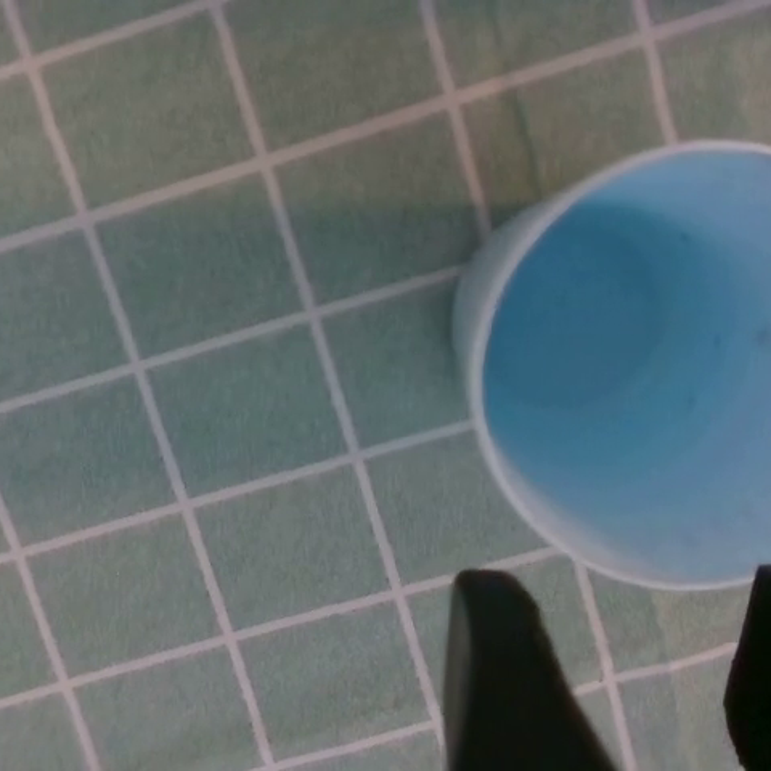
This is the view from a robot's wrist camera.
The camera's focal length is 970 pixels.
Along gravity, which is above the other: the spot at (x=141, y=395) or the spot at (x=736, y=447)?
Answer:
the spot at (x=736, y=447)
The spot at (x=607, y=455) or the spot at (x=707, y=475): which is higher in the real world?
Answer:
the spot at (x=707, y=475)
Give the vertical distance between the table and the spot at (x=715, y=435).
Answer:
31 mm
